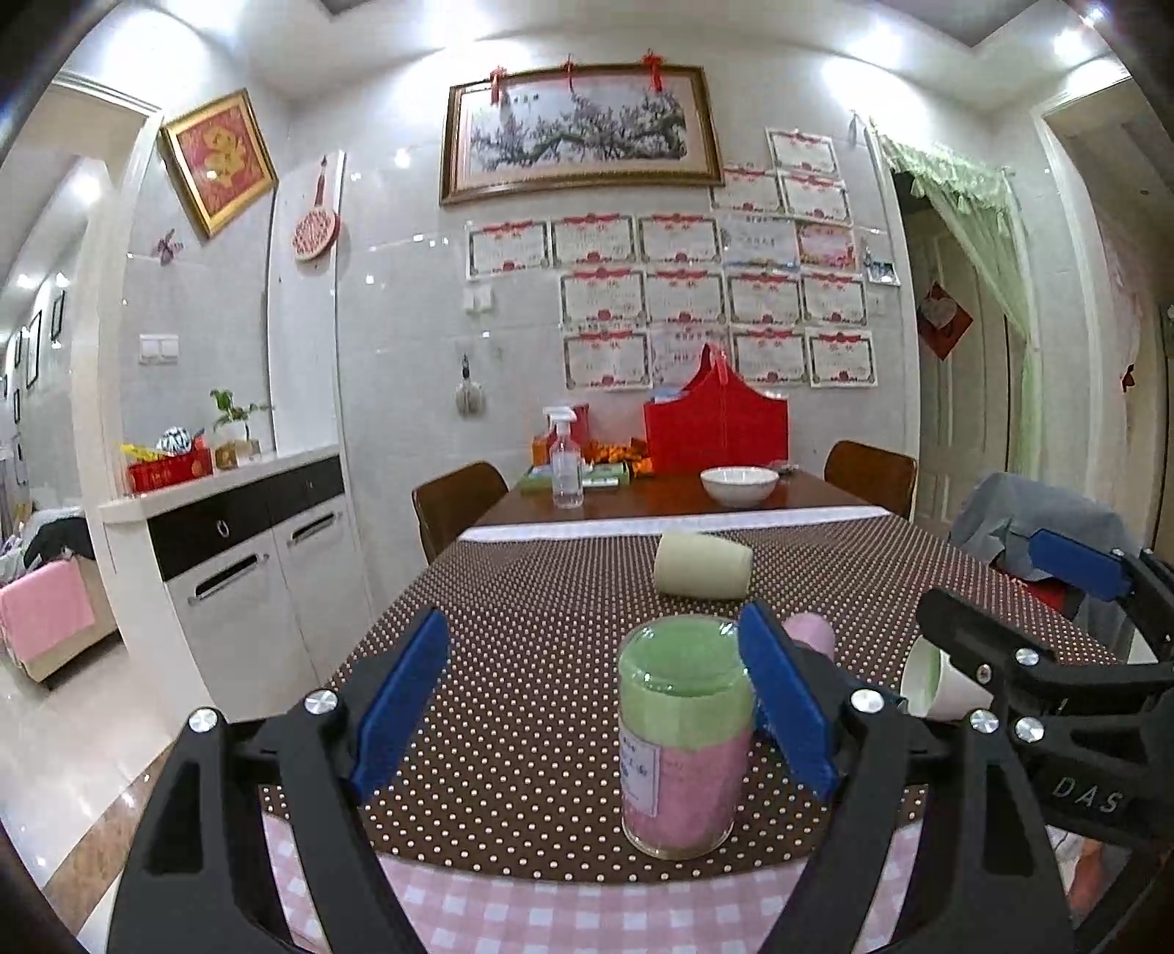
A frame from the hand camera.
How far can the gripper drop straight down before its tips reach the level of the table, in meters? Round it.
0.18
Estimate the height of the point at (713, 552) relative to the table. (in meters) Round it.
0.06
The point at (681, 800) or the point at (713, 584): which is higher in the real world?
point at (681, 800)
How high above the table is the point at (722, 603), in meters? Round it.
0.00
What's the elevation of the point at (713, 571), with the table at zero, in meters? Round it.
0.04
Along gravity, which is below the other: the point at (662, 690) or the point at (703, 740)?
point at (703, 740)
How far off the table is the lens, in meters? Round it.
0.25
